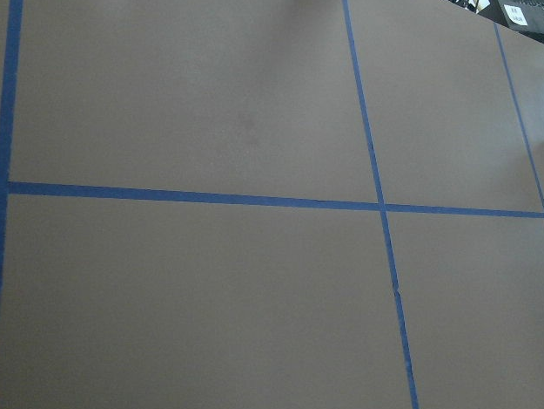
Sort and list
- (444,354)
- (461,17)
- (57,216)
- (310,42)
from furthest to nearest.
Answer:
(461,17), (310,42), (444,354), (57,216)

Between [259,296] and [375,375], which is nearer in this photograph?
[259,296]

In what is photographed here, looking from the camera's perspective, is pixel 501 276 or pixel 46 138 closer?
pixel 46 138

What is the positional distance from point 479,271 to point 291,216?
31.3 cm

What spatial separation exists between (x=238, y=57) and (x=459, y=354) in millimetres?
449

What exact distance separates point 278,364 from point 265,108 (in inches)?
10.70

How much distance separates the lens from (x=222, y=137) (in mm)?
422

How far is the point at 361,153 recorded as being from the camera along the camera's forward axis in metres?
0.518

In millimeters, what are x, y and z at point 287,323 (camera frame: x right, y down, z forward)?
(16, 118, 399)

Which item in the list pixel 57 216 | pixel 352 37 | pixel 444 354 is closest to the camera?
pixel 57 216

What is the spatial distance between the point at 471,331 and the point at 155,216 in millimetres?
429

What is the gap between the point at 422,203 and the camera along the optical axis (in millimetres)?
550

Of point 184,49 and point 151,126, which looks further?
point 184,49

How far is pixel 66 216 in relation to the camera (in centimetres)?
32.8

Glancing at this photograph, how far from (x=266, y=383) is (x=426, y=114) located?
450 mm

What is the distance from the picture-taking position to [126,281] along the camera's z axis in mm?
337

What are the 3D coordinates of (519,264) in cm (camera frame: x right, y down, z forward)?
(38.2, 9.3, 62.4)

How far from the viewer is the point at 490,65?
753 millimetres

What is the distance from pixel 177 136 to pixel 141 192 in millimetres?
69

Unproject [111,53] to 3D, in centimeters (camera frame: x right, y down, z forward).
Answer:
(-15.3, -14.4, 38.7)

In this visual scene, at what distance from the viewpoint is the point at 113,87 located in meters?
0.378

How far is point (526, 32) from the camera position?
3.194 feet

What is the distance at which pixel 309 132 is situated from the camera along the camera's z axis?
1.589ft
